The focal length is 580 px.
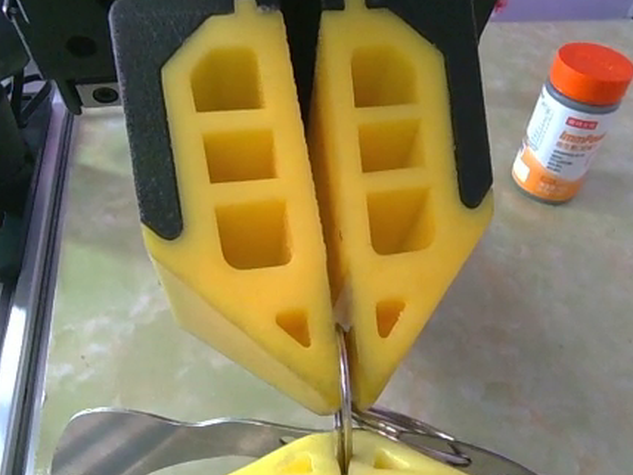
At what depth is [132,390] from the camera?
0.306 m

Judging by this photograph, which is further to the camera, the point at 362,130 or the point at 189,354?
the point at 189,354

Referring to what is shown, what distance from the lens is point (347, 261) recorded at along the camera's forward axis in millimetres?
89

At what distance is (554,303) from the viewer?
1.206 feet

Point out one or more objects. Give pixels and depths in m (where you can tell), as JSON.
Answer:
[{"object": "flat silver clip", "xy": [152, 453], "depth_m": 0.157}, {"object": "keyring", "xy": [343, 378]}]

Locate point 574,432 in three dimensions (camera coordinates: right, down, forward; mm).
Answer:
(139, 105, 304)

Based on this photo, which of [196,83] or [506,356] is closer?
[196,83]

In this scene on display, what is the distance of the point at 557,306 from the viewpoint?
366mm

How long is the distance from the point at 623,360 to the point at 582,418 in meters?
0.055

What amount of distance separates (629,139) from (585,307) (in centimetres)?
22.5

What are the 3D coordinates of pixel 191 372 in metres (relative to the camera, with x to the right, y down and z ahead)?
(-0.068, 0.074, 0.316)

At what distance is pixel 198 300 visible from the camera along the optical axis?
0.086 m

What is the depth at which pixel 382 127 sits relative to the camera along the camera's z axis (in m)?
0.092

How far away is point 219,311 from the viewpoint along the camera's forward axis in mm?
85

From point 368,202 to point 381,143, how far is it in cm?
1.1

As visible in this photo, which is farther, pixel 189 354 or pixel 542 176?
pixel 542 176

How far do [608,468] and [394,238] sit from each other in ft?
0.868

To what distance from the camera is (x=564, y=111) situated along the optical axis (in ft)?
1.253
